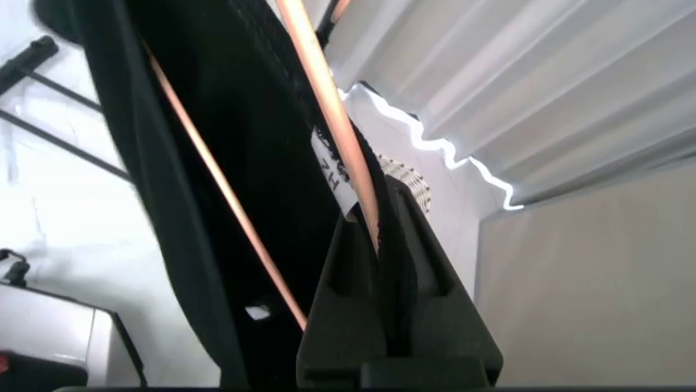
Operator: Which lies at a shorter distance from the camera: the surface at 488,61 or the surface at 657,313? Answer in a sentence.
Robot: I'd say the surface at 657,313.
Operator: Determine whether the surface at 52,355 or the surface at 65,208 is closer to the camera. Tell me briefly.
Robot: The surface at 52,355, by the look of it.
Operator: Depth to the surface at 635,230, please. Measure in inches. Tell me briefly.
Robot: 41.0 inches.
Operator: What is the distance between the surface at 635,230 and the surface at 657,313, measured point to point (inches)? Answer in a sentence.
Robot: I'd say 9.9 inches.
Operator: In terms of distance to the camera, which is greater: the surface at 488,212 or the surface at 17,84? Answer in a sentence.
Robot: I'd go with the surface at 488,212.
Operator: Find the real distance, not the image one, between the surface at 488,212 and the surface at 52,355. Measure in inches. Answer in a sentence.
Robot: They're about 62.6 inches apart.
